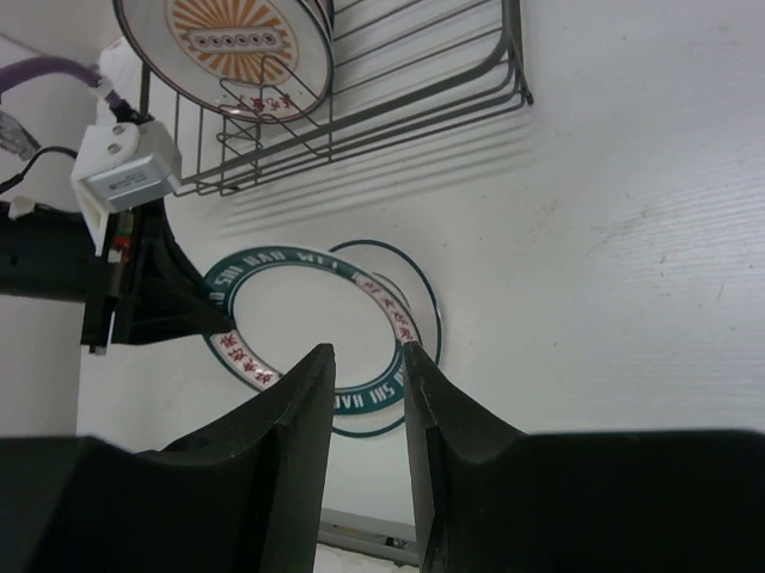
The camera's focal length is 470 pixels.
### Measured only along the gripper's pointing direction, how far away from the fingertips is the dish rack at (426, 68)?
~36.0 cm

### can u tell if the dish rack is left or right of gripper
right

